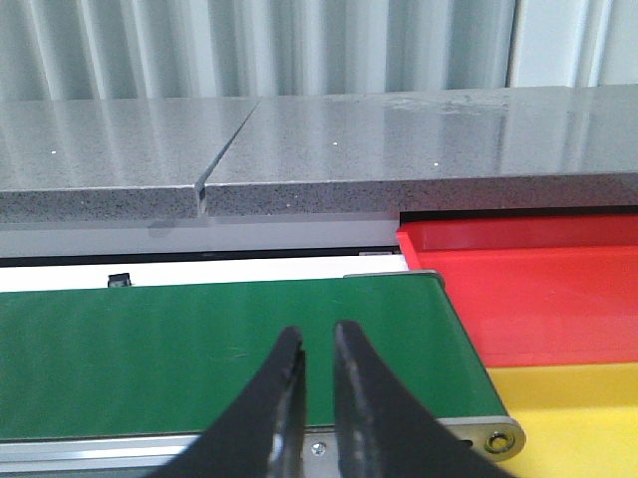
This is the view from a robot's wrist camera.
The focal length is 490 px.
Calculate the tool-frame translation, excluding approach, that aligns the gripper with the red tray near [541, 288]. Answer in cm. right 21.7cm, down 15.1cm
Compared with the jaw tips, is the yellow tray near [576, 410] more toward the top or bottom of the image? bottom
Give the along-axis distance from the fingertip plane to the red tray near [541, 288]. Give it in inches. approx. 12.8in
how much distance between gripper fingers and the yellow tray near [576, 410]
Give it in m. approx. 0.290m
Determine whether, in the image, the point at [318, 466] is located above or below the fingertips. below
